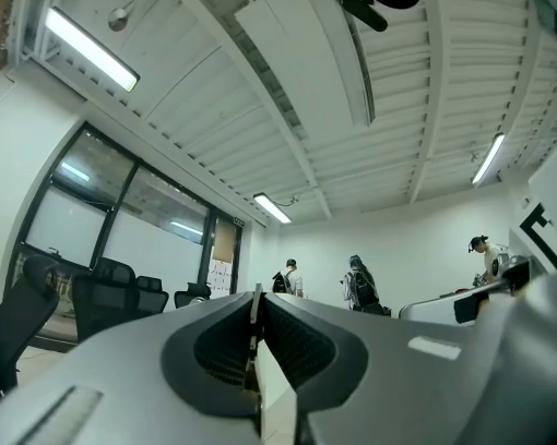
> Report the depth value at point 253,256. Answer in centimeters.
359.7
> Which of these is closer to the viewer: point 345,322 or point 327,64?
point 345,322
> ok so point 352,108 and point 295,73, which one is further away from the camera in this shot
point 352,108
> what is distance of point 126,206 to the camera
Answer in centimeters.
161.1
> How far does point 345,322 sit from point 253,256 (centimeters)?
363.5
